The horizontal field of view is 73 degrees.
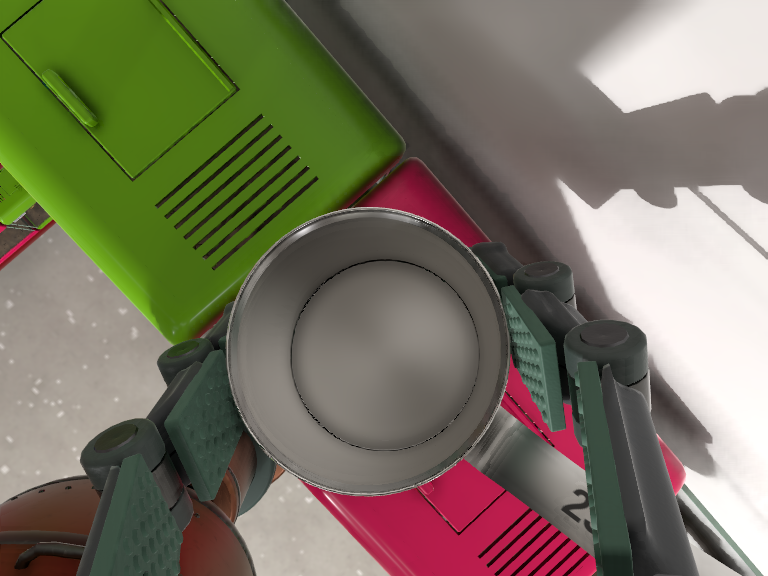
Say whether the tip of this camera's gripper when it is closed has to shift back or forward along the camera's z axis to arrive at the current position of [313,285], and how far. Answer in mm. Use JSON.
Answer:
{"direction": "forward", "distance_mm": 24}

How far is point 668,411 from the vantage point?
0.290 m

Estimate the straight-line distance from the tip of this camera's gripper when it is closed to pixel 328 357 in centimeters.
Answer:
3.4

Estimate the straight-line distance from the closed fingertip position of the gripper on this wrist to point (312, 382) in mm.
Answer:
41

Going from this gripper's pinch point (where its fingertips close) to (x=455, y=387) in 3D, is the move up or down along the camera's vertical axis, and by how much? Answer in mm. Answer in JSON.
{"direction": "down", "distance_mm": 24}

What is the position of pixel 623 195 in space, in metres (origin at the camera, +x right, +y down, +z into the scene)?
(0.077, -0.030, 0.168)

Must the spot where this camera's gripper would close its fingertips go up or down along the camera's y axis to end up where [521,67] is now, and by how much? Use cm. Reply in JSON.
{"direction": "up", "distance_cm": 8.0}

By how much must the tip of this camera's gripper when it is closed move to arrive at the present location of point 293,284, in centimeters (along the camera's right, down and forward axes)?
(-2.6, -1.3, 0.9)

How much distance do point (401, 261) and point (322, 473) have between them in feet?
0.277

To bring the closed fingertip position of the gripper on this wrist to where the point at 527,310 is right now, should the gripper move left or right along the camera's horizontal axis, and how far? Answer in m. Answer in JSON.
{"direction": "right", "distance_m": 0.040}

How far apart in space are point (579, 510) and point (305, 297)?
114mm

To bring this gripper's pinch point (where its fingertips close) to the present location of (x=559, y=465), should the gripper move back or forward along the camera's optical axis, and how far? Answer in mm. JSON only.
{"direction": "back", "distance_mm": 34}

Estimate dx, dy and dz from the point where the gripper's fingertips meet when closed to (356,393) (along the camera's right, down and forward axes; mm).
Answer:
(-5, 27, 23)

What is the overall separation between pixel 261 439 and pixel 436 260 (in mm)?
79

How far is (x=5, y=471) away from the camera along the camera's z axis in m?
1.839

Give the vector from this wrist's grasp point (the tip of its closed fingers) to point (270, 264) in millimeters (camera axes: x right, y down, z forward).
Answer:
(-29, -19, -15)

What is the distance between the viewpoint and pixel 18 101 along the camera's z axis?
0.752 ft

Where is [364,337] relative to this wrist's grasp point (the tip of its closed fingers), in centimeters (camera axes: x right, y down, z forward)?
(-0.3, 0.7, 2.6)

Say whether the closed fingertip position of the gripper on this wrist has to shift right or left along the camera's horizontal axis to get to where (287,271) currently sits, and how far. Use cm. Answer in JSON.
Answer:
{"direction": "left", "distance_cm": 2.6}

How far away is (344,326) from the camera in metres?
0.197
